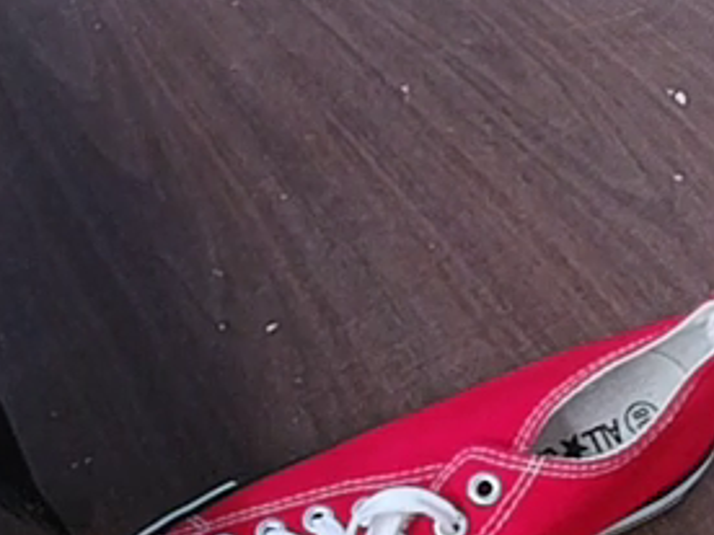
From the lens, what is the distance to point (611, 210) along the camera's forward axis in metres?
0.387

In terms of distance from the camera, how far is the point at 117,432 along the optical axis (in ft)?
1.126

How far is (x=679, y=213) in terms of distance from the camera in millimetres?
383

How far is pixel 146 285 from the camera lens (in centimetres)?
38.6

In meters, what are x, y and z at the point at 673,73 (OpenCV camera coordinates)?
(0.168, -0.101, 0.435)

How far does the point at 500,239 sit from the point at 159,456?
0.172m

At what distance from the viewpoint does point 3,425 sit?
26.7 centimetres

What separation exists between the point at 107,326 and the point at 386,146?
15.7 centimetres

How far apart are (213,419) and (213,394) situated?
0.012 metres

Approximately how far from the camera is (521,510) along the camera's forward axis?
0.250 metres

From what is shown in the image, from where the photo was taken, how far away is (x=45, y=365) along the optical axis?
1.197ft

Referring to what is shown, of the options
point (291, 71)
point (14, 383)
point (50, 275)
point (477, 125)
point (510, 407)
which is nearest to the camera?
point (510, 407)

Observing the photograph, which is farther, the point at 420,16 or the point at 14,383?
the point at 420,16

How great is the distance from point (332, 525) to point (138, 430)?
11.3 cm

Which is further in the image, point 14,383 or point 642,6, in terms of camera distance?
point 642,6

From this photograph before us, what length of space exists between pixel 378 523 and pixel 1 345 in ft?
0.692

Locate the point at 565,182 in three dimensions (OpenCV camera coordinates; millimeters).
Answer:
(96, -39, 398)

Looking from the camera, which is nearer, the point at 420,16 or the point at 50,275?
the point at 50,275

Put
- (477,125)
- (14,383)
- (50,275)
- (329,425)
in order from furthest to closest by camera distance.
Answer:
(477,125)
(50,275)
(14,383)
(329,425)

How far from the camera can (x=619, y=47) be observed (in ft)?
1.473

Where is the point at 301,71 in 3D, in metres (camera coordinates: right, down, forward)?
(-0.028, -0.105, 0.461)

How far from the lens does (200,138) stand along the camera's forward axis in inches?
17.26

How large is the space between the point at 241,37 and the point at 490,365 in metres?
0.246
